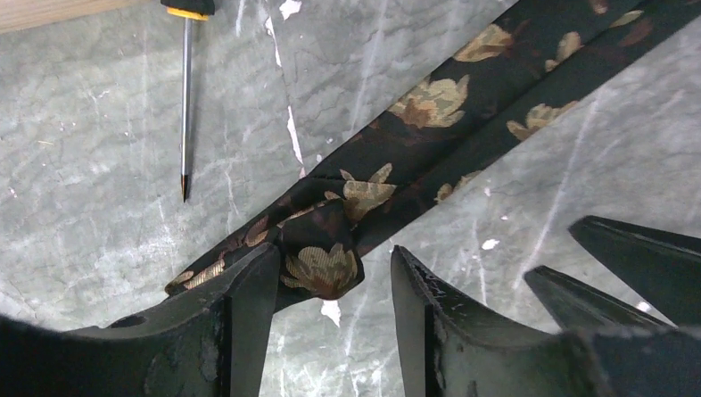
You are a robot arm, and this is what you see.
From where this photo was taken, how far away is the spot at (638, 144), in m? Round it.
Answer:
0.18 m.
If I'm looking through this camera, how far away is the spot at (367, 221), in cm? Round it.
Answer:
18 cm.
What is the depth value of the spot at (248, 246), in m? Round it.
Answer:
0.17 m.
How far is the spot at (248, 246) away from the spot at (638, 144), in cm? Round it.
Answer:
19 cm.
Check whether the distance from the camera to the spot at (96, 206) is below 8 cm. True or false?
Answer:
False.
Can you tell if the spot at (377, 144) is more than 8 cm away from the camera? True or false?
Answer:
True.
